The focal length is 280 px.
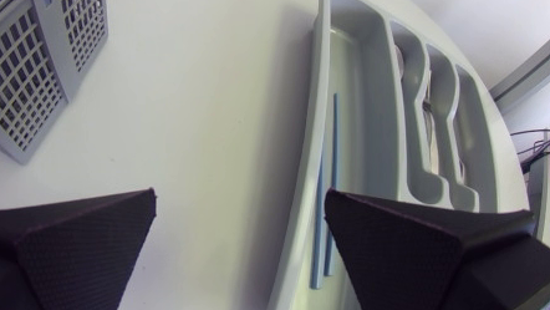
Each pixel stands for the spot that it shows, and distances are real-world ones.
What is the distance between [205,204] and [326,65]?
0.15 metres

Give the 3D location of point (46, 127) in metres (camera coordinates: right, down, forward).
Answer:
(-0.174, -0.016, 0.165)

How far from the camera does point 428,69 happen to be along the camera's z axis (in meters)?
0.30

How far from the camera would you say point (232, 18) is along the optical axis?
28.2 cm

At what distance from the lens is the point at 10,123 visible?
0.12m

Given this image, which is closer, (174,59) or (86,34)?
(86,34)

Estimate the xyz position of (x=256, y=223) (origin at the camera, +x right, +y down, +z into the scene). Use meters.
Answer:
(-0.013, 0.052, 0.208)

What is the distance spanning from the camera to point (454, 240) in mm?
51

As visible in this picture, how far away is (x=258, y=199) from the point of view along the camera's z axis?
216 millimetres

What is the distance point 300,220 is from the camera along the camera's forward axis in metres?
0.17

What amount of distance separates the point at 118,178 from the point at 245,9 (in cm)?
23.3

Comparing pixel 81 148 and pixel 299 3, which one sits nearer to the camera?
pixel 81 148

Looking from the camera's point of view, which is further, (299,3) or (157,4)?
(299,3)

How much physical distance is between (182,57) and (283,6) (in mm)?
161

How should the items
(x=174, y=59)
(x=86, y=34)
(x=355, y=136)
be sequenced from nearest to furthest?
(x=86, y=34), (x=174, y=59), (x=355, y=136)

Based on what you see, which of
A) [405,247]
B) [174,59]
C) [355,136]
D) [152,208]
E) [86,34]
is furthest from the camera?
[355,136]

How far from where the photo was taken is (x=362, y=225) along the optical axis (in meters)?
0.09

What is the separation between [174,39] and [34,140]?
0.16m

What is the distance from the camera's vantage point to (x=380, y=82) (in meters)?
0.28

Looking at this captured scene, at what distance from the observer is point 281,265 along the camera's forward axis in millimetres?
170

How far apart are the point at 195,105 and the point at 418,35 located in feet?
0.97

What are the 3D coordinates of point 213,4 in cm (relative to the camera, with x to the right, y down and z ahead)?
(-6.7, -16.9, 28.1)

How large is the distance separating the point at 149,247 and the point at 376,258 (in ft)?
0.49
